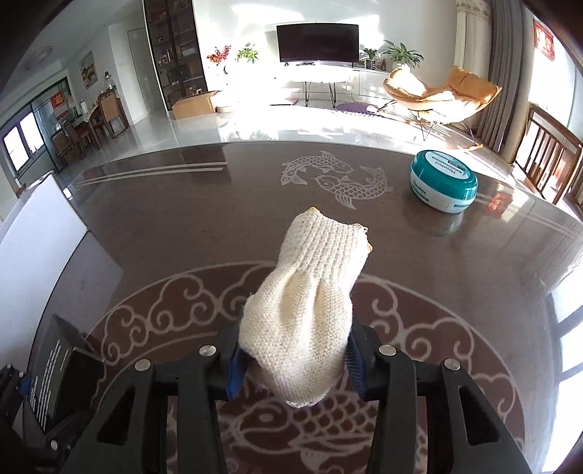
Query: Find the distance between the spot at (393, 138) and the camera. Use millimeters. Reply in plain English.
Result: 1382 mm, roughly.
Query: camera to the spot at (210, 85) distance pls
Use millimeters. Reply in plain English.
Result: About 2092 mm.
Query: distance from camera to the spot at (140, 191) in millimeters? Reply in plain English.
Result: Depth: 232 mm.
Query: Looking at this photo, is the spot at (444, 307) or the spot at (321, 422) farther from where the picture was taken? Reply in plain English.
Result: That's the spot at (444, 307).
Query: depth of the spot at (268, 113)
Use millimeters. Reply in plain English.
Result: Around 1862 mm.
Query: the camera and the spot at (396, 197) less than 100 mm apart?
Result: No
